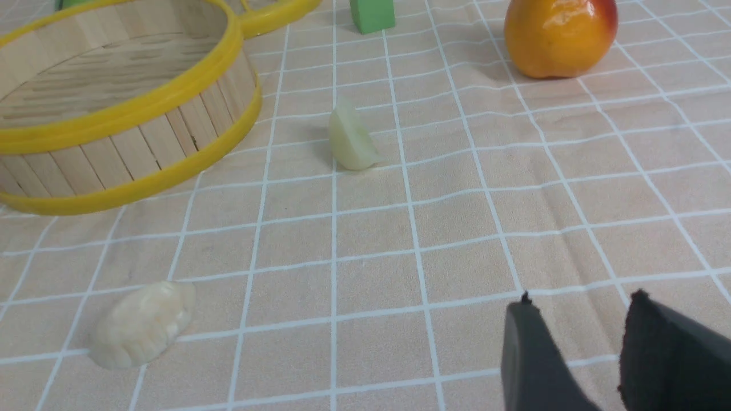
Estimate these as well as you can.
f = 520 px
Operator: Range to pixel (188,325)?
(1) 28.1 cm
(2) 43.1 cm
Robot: 1
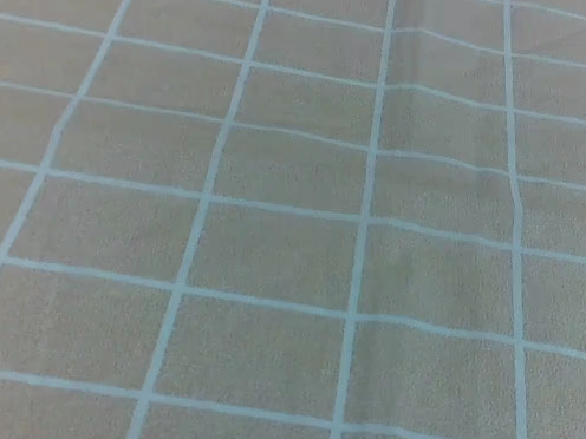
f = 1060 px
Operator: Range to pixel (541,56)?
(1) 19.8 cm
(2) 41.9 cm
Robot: 2
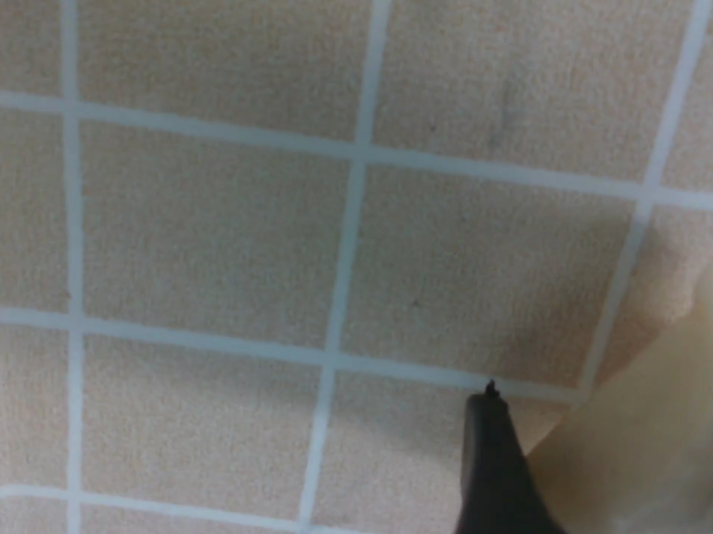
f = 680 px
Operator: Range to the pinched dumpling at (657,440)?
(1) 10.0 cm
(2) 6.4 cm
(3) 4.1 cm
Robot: 1
